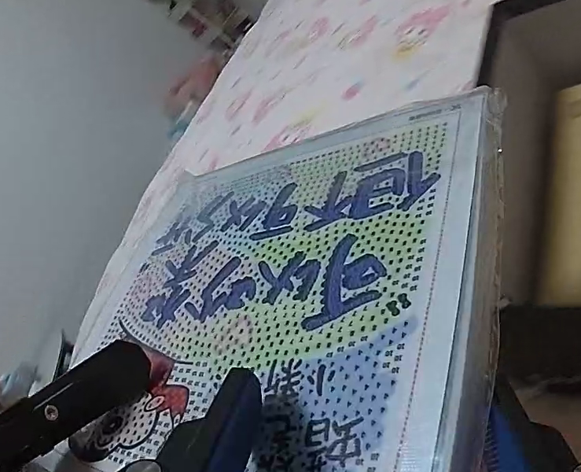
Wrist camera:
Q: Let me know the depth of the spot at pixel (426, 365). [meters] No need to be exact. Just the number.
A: 0.10
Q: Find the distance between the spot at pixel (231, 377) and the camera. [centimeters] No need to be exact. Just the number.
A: 11
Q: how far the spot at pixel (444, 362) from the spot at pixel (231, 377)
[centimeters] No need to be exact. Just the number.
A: 5
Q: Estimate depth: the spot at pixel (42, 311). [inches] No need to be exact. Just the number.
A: 76
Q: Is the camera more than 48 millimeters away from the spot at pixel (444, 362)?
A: Yep.
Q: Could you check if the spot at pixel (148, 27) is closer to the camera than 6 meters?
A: Yep.
